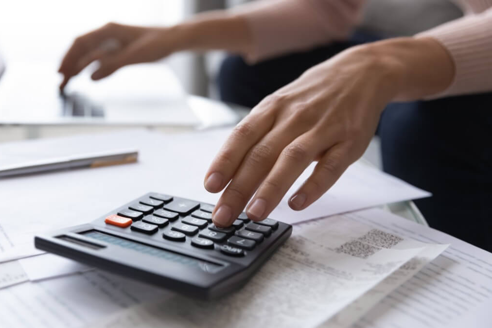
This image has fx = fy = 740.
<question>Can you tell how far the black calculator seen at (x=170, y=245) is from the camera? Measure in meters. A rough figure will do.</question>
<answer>Maybe 0.39 meters.</answer>
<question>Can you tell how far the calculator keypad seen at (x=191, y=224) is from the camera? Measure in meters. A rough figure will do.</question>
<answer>Maybe 0.42 meters.</answer>
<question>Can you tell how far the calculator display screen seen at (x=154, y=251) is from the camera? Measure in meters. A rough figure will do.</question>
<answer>Maybe 0.39 meters.</answer>
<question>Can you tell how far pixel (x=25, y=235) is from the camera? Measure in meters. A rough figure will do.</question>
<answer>Maybe 0.43 meters.</answer>
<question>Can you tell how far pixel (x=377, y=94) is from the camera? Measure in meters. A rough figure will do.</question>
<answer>Maybe 0.52 meters.</answer>
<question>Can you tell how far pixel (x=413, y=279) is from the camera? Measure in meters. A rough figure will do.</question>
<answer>Maybe 0.40 meters.</answer>
